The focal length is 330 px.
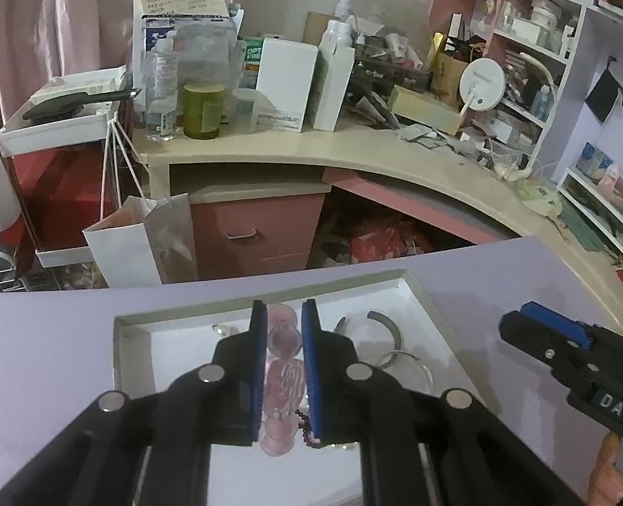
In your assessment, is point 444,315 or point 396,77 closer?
point 444,315

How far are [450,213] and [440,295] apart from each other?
36.0 centimetres

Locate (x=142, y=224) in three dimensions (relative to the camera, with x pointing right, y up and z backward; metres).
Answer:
(-0.260, 0.042, -0.453)

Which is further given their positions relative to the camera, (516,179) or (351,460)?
(516,179)

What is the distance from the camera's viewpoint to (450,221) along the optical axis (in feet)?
2.173

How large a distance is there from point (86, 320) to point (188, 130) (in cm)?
40.9

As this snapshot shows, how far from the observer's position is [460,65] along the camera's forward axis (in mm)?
813

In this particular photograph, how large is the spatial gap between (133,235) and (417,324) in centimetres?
42.5

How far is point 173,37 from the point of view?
444 mm

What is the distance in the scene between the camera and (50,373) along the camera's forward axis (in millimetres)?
195

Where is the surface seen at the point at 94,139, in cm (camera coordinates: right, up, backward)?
(-32.1, 16.6, -38.5)

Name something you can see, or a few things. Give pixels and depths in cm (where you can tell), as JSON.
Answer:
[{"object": "pink bead bracelet", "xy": [284, 375]}, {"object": "white tray", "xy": [159, 362], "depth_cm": 23.7}]

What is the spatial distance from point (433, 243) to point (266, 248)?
519mm

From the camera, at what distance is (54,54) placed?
0.498m

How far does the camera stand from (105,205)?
0.469 meters

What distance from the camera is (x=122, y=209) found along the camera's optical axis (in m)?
0.485

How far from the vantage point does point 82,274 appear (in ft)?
1.785

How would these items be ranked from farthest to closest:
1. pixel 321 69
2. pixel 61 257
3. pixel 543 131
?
pixel 543 131, pixel 321 69, pixel 61 257
